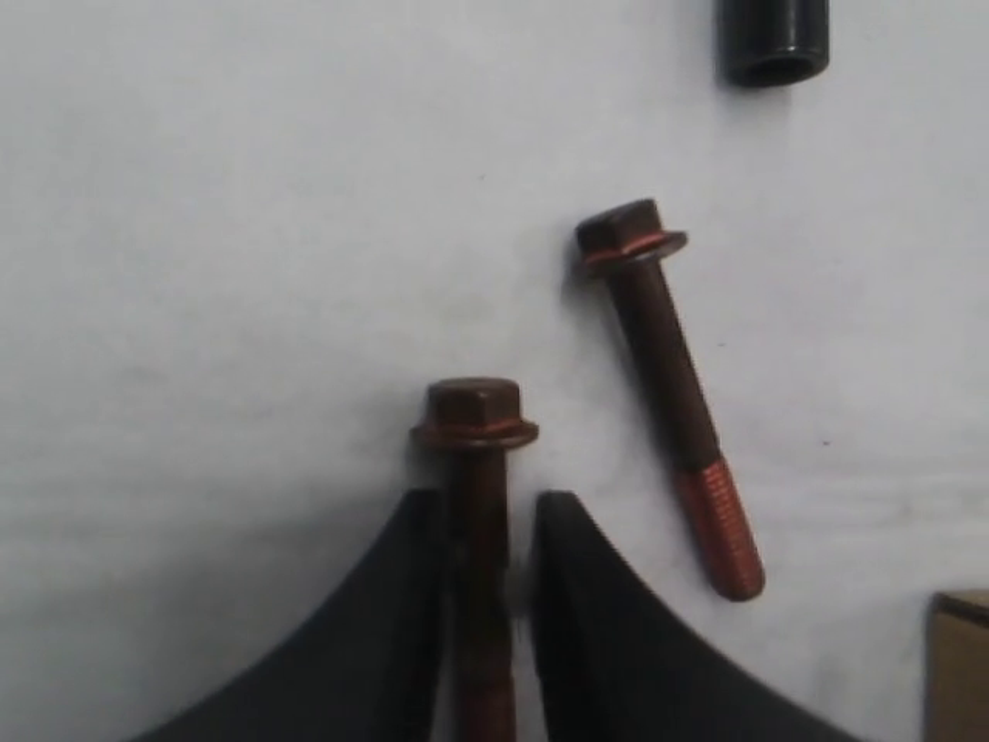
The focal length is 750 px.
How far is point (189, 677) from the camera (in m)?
0.11
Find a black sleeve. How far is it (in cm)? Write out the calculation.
Location: (771, 39)
Opposite edges: (716, 44), (829, 44)
Size in the image = 829 - 716 = 113 px
Real size: about 2.0 cm
Depth = focal length * real size / size in the image = 750 * 2.0 / 113 = 13.3 cm
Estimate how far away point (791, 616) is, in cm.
14.6
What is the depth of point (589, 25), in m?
0.14
